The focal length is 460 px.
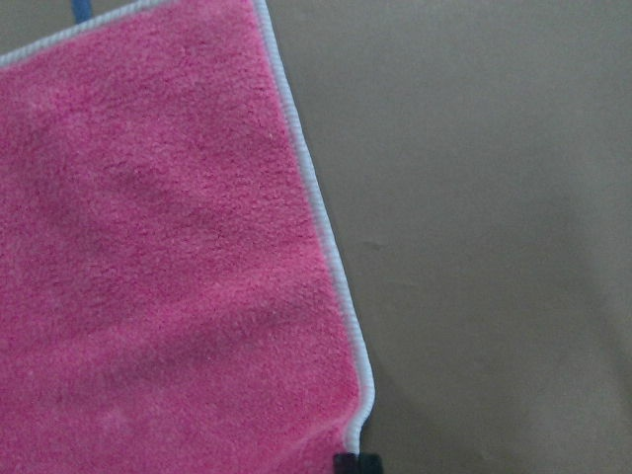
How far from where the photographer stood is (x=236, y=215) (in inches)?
7.81

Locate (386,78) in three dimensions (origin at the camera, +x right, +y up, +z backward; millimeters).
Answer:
(29, 67, -194)

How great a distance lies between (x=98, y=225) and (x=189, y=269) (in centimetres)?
4.8

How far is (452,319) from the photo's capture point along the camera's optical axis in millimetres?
187

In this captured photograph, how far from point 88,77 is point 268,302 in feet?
0.439

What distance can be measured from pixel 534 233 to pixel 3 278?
23.8 centimetres

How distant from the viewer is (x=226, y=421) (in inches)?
7.74

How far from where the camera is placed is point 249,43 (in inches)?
7.88

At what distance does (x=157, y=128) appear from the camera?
8.08 inches

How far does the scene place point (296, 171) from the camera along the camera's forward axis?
19.7 cm

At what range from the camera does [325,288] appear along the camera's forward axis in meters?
0.192

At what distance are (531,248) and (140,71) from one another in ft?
0.611

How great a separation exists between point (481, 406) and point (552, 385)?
0.094 ft

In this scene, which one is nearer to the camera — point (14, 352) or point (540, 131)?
point (540, 131)

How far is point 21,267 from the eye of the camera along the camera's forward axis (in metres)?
0.213

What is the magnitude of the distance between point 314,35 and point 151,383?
0.556 ft

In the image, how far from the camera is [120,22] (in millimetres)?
210

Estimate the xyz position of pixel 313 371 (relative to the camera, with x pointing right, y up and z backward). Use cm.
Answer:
(-0.2, -5.7, -19.2)

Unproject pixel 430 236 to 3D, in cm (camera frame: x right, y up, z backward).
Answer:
(4.7, 0.0, -18.9)

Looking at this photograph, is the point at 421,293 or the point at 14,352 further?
the point at 14,352

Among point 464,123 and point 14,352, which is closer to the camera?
point 464,123
